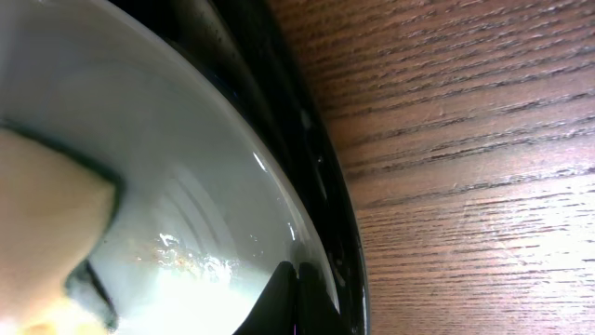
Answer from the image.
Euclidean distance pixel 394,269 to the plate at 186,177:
7.4 cm
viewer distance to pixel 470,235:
8.6 cm
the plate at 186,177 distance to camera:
9.7 cm
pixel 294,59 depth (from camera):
7.8 cm
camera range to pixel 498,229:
8.4 cm
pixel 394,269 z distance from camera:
9.8 cm
